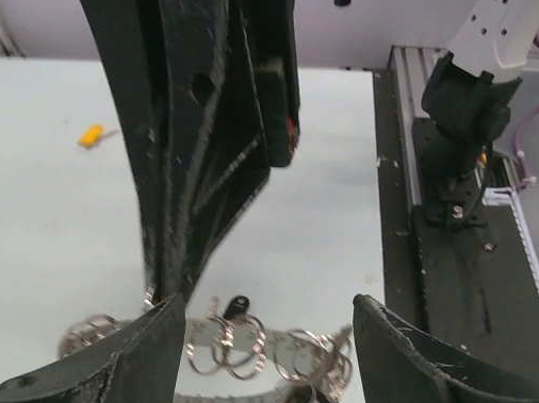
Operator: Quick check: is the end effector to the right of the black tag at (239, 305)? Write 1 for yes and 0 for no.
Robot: 1
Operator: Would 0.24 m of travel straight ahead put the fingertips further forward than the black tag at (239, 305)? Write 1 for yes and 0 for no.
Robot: 1
